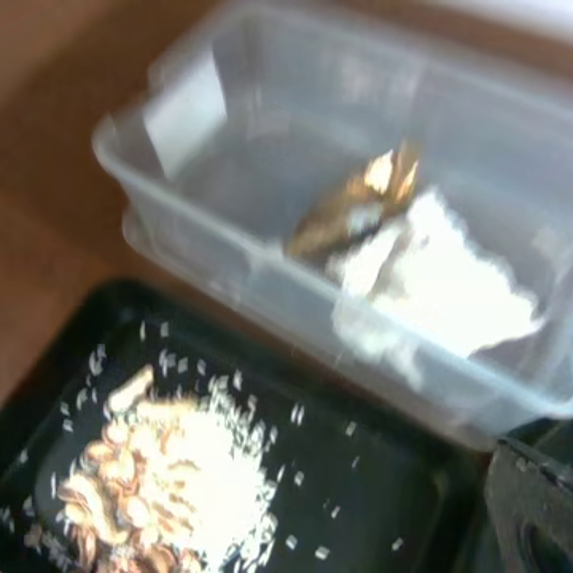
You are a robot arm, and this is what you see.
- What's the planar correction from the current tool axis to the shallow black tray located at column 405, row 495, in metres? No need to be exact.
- Go 0.10 metres to the right and 0.18 metres down.
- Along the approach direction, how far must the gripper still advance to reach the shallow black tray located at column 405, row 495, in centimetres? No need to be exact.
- That'd be 15 centimetres.
